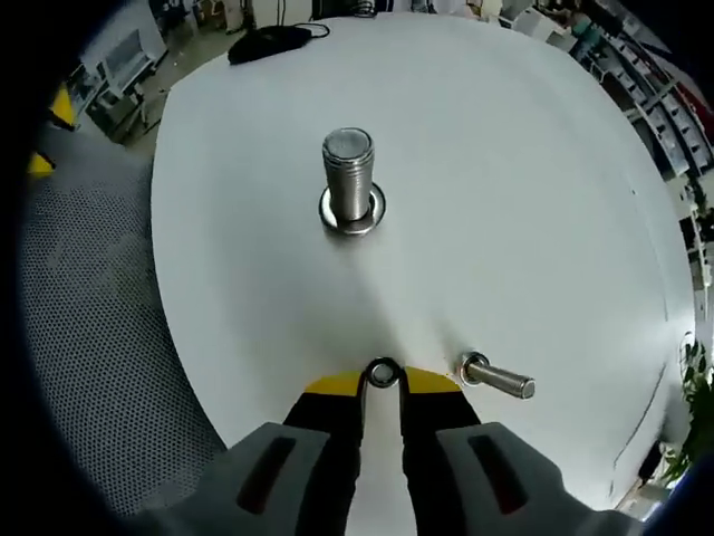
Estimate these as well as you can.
[INFO] Euclidean distance the steel threaded stud at (351,179) to the white table at (536,201): 15.7cm
[INFO] the spot at (249,348) camera range: 11.9cm
[INFO] the steel threaded stud at (351,179) range from camera: 8.7cm
[INFO] measured depth of the small metal washer at (383,373): 12.0cm
[INFO] depth to the spot at (538,252): 14.4cm
[INFO] the spot at (189,273) depth value: 12.5cm
[INFO] closer one (the spot at (288,344), the spot at (263,115)): The spot at (288,344)
